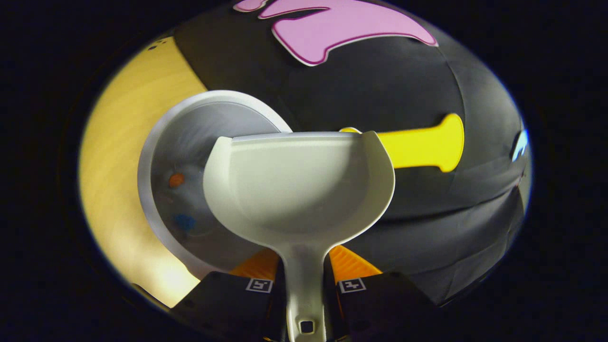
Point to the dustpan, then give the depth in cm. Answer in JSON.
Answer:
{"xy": [299, 189], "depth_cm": 16.2}

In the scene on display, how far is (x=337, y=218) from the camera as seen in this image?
0.149 meters

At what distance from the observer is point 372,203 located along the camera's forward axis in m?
0.143

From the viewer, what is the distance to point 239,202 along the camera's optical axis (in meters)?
0.156

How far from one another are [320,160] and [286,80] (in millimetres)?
215

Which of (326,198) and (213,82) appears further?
(213,82)

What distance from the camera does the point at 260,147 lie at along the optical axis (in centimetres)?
17.7

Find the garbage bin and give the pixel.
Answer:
(199, 123)

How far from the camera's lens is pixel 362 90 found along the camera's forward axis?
21.9 cm

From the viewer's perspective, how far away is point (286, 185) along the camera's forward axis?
0.164 meters

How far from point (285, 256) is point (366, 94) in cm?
29.4

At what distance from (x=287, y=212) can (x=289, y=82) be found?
26.9 centimetres

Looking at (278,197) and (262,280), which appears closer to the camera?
(262,280)

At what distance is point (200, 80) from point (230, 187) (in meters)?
0.424

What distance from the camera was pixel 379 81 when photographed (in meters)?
0.194

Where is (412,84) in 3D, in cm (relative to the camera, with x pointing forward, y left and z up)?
(17.3, -19.3, 18.4)

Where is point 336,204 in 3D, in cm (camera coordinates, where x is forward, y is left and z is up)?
(15.7, -3.3, -3.5)

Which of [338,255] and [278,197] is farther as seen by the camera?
[278,197]

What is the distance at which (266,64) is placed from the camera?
0.223 metres
